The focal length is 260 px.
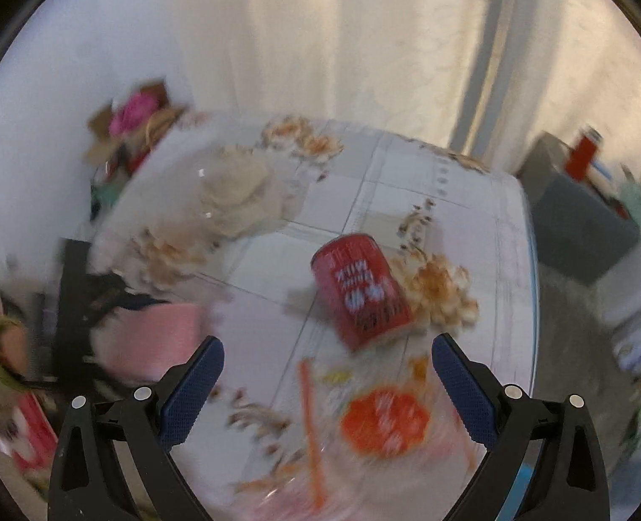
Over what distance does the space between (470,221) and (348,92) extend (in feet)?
2.743

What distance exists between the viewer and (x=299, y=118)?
0.399 m

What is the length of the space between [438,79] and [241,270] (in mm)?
888

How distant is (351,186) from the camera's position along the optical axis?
0.307 m

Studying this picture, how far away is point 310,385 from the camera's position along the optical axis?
19.3 centimetres

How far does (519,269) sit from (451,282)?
10.2cm

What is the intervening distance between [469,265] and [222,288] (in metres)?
0.253

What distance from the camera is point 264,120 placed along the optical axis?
40.0 cm

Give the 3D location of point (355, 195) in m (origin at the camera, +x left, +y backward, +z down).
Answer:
(-0.040, -0.298, -0.076)

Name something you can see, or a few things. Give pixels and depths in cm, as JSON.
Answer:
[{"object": "zip bag", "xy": [381, 420], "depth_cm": 17.4}, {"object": "tissue", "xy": [237, 197], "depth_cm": 29.8}, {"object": "red can", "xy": [362, 292], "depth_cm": 16.7}, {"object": "pink sponge", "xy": [153, 336], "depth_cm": 19.6}, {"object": "curtain", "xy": [322, 53], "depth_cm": 75.5}]

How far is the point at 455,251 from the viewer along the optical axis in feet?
0.837

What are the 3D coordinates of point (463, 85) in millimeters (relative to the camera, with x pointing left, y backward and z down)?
(-472, -636, -594)

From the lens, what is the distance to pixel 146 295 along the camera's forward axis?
0.228 meters

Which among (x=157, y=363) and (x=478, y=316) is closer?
(x=157, y=363)

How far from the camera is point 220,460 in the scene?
156 mm

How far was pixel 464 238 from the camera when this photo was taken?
263mm

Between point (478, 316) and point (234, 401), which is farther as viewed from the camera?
point (478, 316)

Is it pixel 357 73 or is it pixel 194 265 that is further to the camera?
pixel 357 73
